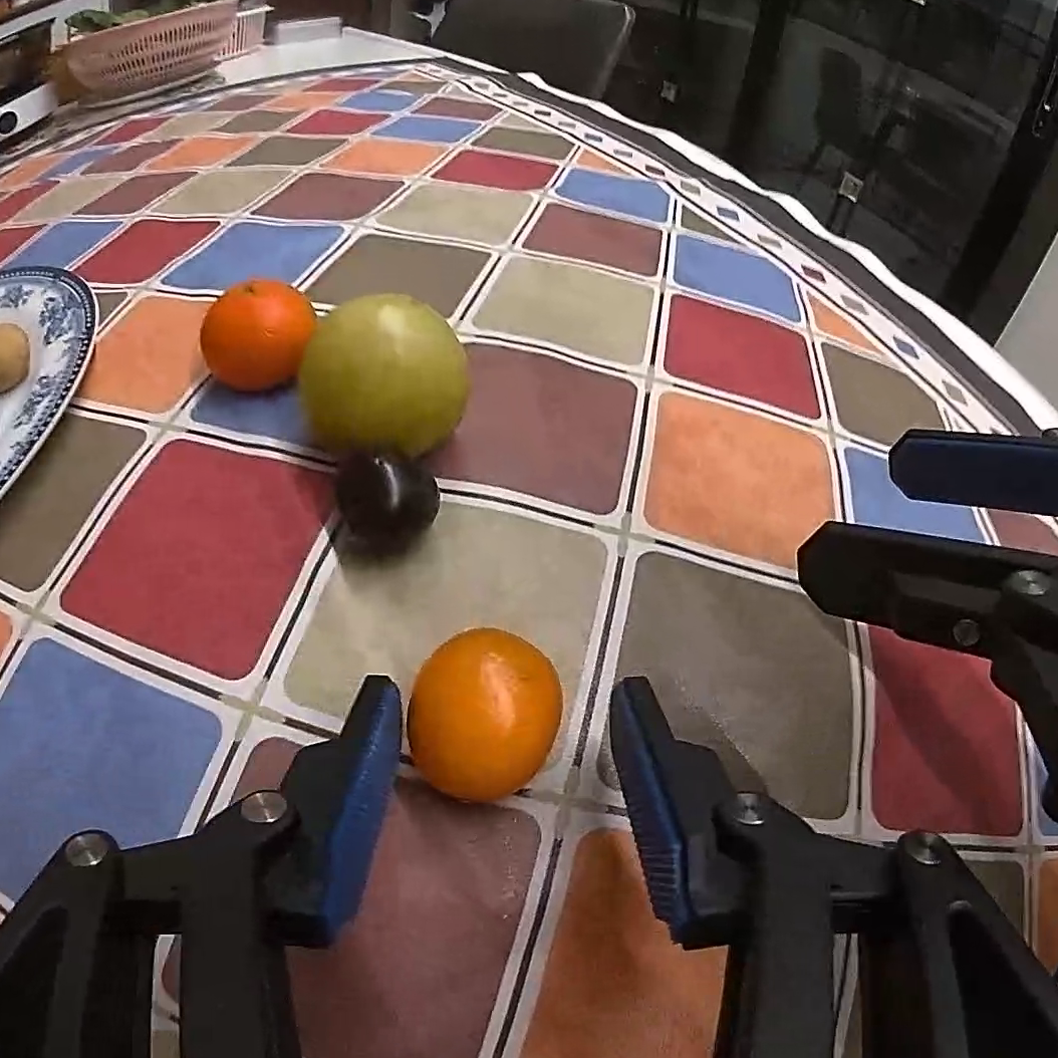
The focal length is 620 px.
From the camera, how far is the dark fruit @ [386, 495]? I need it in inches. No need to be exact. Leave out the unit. 6
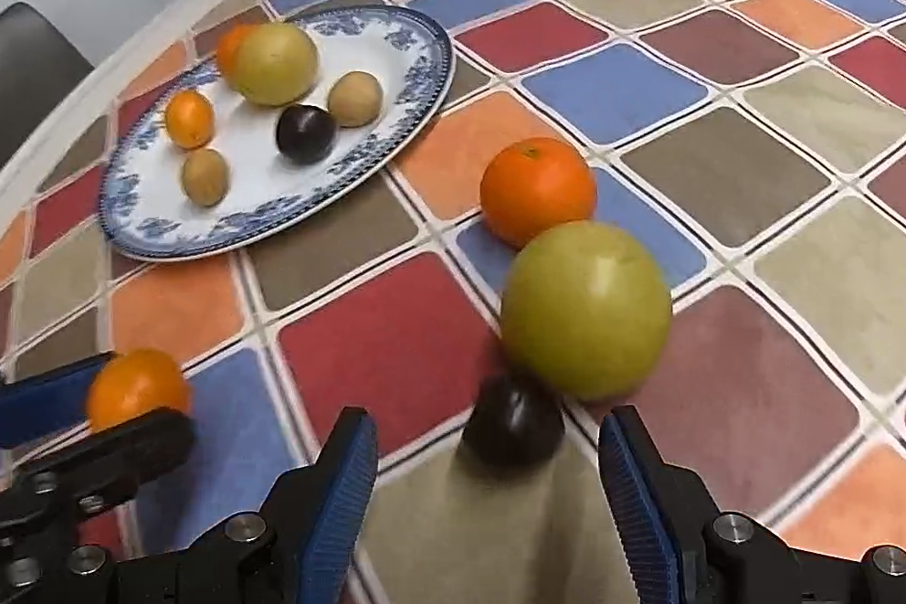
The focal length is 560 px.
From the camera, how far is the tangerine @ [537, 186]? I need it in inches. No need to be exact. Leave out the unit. 7
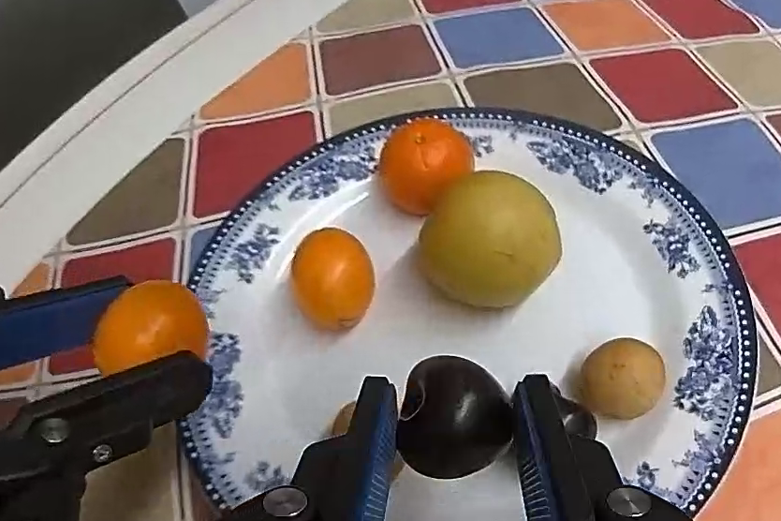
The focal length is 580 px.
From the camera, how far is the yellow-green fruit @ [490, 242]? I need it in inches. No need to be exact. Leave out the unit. 7
